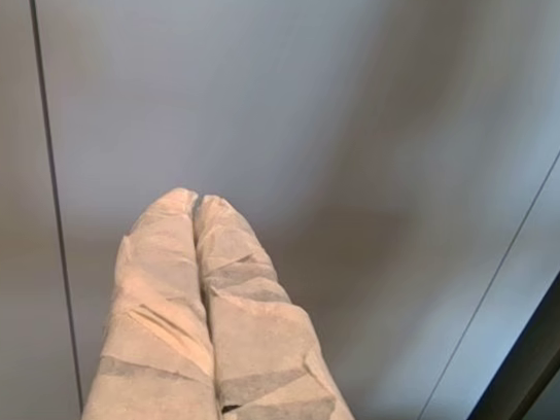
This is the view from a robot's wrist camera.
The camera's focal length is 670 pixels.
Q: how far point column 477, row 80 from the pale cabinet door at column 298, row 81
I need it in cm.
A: About 14.7 cm, straight-line.
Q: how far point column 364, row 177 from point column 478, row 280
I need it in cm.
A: About 20.9 cm, straight-line.
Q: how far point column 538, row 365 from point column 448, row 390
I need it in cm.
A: About 11.3 cm, straight-line.
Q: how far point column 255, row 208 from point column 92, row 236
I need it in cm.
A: About 16.1 cm, straight-line.
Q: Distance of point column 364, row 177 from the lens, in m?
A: That's 0.651 m.
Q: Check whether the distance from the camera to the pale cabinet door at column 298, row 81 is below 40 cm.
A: No
